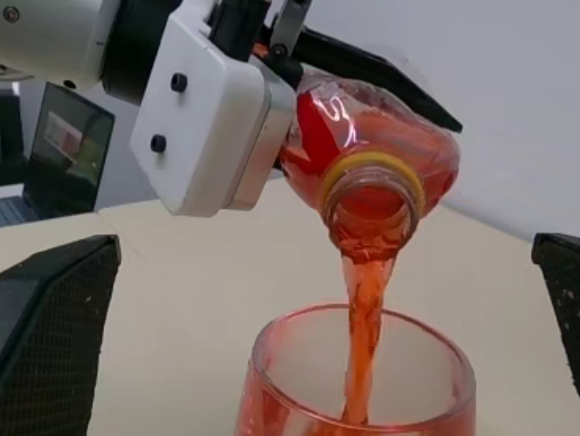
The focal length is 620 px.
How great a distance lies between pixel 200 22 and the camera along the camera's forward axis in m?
0.188

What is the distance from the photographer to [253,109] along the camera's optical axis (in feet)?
0.552

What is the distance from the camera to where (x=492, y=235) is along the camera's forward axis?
68.1 centimetres

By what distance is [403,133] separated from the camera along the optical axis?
0.183m

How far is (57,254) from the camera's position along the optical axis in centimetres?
8.6

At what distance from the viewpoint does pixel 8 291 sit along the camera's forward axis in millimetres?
72

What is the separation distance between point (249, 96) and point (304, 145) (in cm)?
2.9

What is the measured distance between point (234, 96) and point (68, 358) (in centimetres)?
10.3

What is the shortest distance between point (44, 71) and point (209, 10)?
0.075 meters

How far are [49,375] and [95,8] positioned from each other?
0.176m

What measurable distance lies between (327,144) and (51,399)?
12.6cm

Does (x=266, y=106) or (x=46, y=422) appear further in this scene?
(x=266, y=106)

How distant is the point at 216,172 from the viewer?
0.176 metres

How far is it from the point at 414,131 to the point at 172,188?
7.4 centimetres

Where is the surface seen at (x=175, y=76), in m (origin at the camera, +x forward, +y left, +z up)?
(0.180, 0.034, 0.042)

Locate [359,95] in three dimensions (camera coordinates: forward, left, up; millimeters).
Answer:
(193, -21, 38)

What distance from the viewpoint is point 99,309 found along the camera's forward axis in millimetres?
91

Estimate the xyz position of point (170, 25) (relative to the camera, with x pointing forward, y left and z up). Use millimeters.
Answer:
(189, 37, 60)

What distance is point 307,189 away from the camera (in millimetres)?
192
